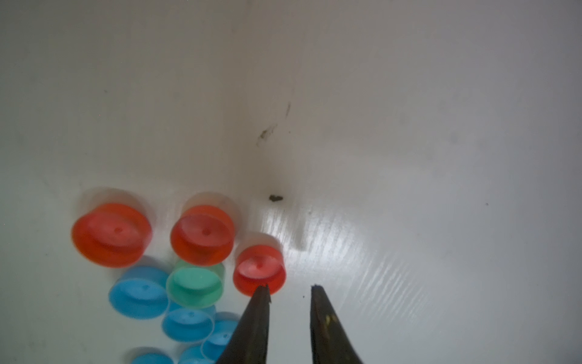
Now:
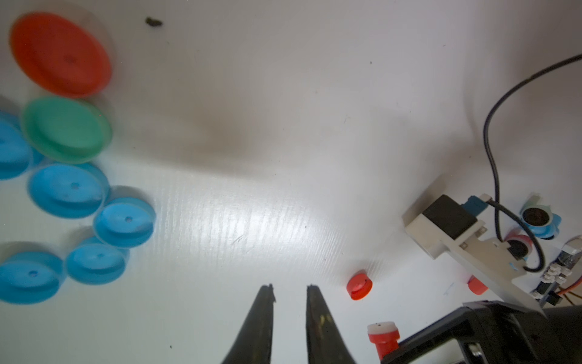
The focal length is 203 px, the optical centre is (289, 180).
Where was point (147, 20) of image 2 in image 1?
[270, 197]
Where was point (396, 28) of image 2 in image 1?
[526, 168]
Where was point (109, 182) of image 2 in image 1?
[217, 310]
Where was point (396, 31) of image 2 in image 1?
[526, 170]
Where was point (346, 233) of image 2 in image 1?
[426, 346]
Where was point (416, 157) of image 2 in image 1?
[524, 279]
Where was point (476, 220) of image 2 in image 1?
out of view
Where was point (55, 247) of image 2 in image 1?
[170, 352]
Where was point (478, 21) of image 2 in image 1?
out of view
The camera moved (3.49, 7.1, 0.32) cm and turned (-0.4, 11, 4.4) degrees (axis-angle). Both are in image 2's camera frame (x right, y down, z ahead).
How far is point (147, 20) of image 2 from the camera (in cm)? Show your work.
Same point in image 1: (270, 197)
Lens distortion: small, but non-square pixels can throw off triangulation
Estimated depth ≈ 8.6 cm
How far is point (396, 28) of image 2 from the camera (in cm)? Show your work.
Same point in image 1: (526, 168)
Lens distortion: small, but non-square pixels can throw off triangulation
Estimated depth ≈ 12.3 cm
